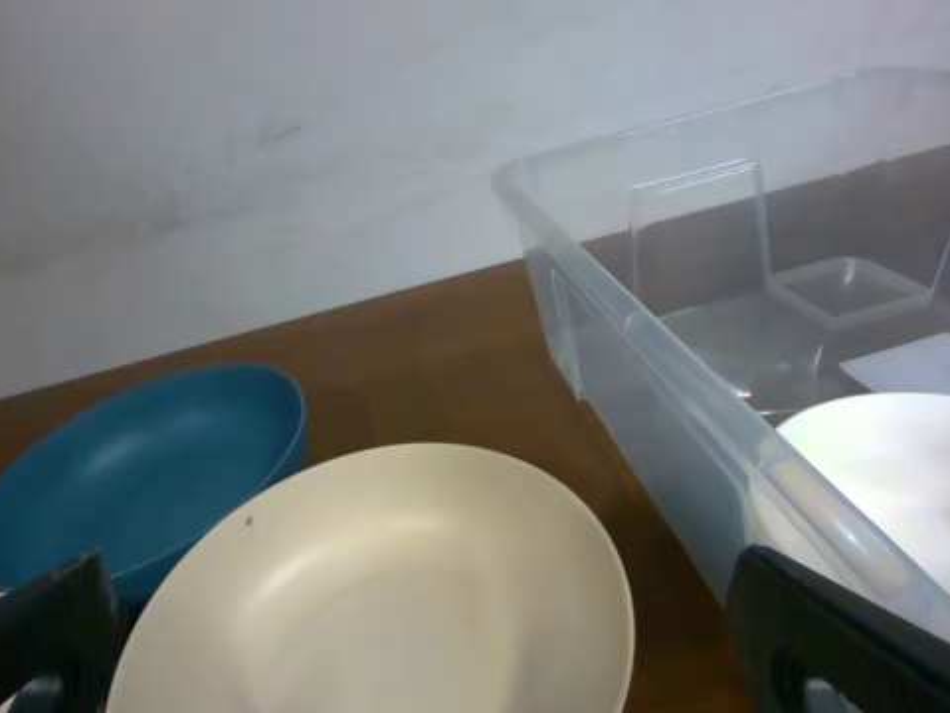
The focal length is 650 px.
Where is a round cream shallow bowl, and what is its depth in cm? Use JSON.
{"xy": [408, 587], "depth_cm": 31.3}
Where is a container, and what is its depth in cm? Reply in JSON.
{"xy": [794, 244], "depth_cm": 46.8}
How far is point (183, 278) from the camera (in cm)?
58.8
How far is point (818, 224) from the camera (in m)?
0.462
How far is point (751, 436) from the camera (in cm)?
15.9
